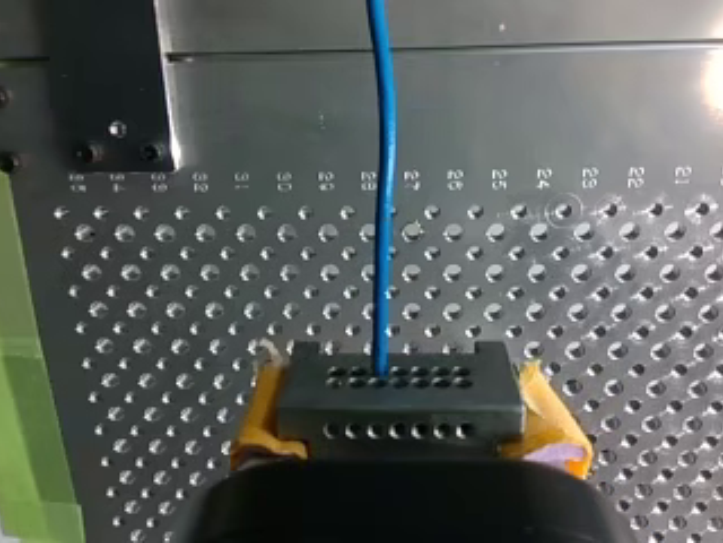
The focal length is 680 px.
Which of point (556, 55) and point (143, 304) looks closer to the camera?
point (556, 55)

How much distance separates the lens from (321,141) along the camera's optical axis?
1.028ft

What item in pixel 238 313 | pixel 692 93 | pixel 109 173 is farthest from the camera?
pixel 238 313

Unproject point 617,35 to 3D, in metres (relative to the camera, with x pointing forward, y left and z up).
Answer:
(0.285, -0.107, 0.099)

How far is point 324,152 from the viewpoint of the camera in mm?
315

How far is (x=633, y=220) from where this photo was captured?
12.13 inches

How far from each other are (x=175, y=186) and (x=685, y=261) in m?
0.242

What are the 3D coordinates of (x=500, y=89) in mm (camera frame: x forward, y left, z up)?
(297, -61, 79)

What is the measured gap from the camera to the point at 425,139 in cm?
30.7

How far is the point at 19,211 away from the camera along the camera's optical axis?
13.43 inches

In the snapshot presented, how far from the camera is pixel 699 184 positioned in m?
0.300

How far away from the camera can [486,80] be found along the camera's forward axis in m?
0.296

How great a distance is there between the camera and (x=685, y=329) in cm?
32.5

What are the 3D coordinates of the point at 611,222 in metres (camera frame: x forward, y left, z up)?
(0.310, -0.115, 0.022)

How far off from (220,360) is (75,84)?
0.147 m

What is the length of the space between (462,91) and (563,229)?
3.09 inches

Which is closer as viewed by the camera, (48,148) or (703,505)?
(48,148)

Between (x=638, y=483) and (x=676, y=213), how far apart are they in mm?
145

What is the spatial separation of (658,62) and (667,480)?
210 mm

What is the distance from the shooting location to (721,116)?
290 millimetres

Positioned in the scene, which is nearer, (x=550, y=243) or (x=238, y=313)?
(x=550, y=243)

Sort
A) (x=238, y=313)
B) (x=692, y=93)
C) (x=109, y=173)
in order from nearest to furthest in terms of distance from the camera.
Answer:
1. (x=692, y=93)
2. (x=109, y=173)
3. (x=238, y=313)

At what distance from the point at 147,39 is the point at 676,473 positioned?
0.332 m
